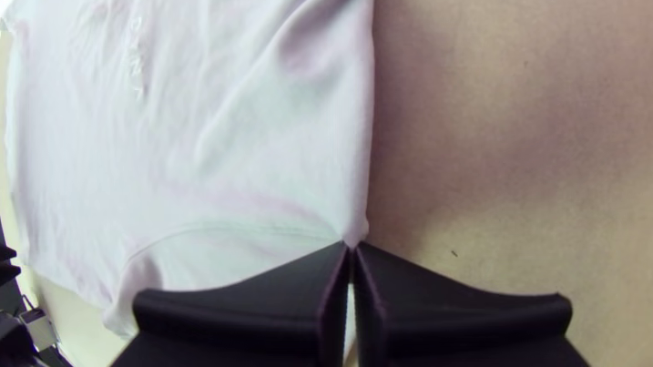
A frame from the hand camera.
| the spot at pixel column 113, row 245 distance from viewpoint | 7.8 inches. |
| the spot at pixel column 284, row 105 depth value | 5.0 inches. |
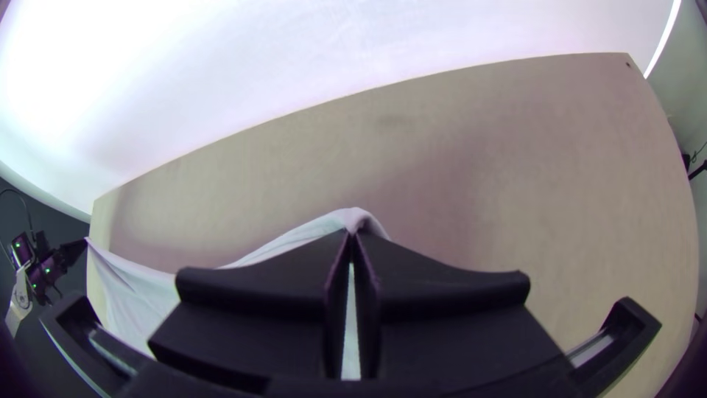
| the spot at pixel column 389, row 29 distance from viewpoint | 7.6 inches. |
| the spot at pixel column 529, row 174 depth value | 5.7 inches. |
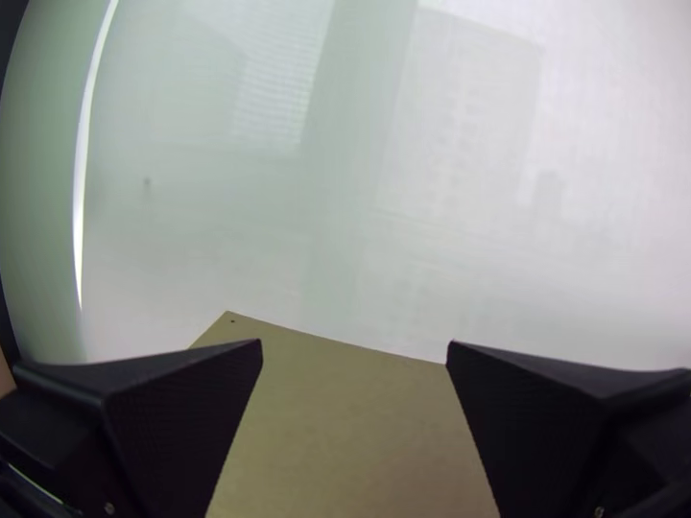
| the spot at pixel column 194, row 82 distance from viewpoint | 17.5 inches. |
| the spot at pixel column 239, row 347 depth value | 3.5 inches. |
